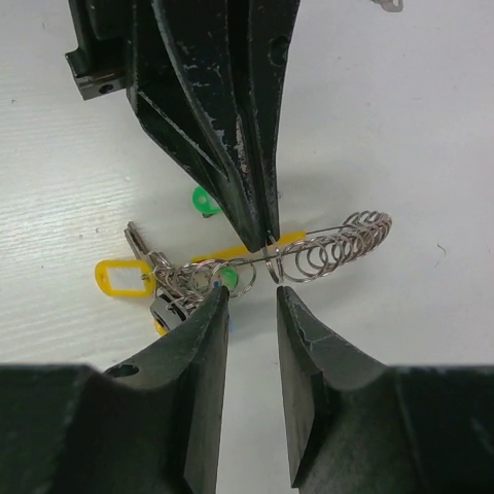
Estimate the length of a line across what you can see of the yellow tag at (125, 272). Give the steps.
Actual size ≈ 2.2 cm
Edges: (125, 260), (125, 295)
Size in pixels = 295 - 260 = 35 px
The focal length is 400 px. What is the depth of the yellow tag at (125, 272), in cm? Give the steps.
Distance from the camera = focal length × actual size / size in pixels = 400 × 2.2 / 35 = 25.1 cm
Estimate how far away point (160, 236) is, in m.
0.258
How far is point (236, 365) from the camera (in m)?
0.253
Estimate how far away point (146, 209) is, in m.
0.259
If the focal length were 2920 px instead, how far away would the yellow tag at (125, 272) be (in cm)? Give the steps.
Distance from the camera = focal length × actual size / size in pixels = 2920 × 2.2 / 35 = 183.5 cm
